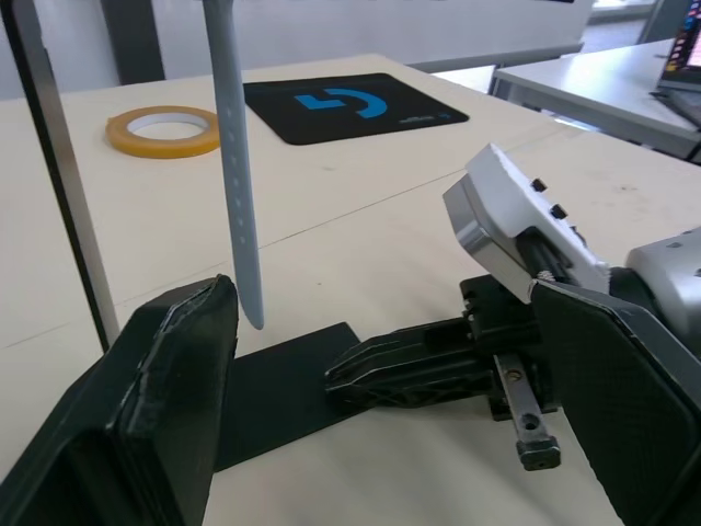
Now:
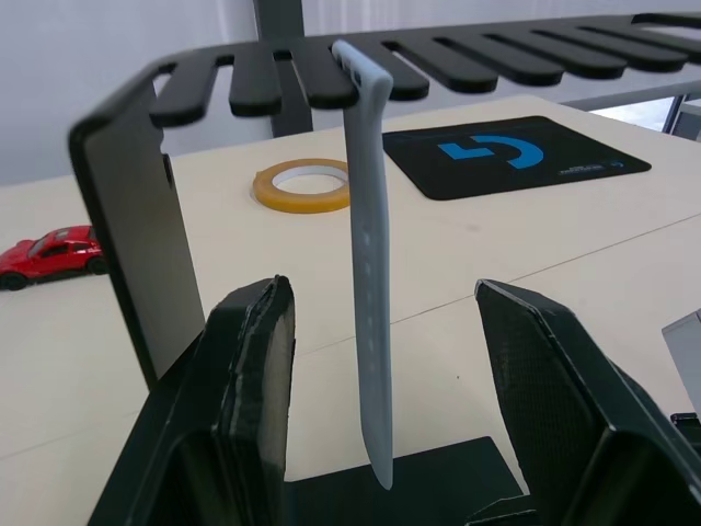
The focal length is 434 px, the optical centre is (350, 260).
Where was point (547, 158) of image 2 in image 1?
[389, 109]
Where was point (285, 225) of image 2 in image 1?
[146, 170]
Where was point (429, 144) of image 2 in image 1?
[287, 95]
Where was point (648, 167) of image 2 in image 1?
[467, 118]
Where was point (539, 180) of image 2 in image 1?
[383, 128]
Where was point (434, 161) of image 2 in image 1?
[291, 110]
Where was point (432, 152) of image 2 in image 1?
[289, 103]
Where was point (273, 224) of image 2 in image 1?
[133, 169]
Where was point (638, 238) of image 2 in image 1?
[457, 173]
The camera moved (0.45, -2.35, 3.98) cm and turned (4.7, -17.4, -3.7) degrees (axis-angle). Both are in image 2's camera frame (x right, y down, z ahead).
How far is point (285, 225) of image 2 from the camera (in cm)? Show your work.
Match in image 1: (146, 170)
Lens distortion: small
Without the rotation = (146, 170) rotated by (-4.7, 17.4, 3.7) degrees = (297, 205)
Disparity in y = 205 − 225 = -20 px
Pixels from centre = 205 − 260 = -55 px
Depth = (focal length × move down − pixels from centre × move ahead) ÷ disparity = (434 × (-2.35) − (-55) × 3.98) ÷ (-20) = (-1019.9 − (-218.9)) ÷ (-20) = -801 ÷ (-20) = 40.0 cm
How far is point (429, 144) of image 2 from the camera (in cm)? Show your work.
Match in image 1: (287, 95)
Lens distortion: small
Without the rotation = (287, 95) rotated by (-4.7, 17.4, 3.7) degrees = (429, 135)
Disparity in y = 135 − 144 = -9 px, too small to triangulate
Depth ≈ 52.7 cm
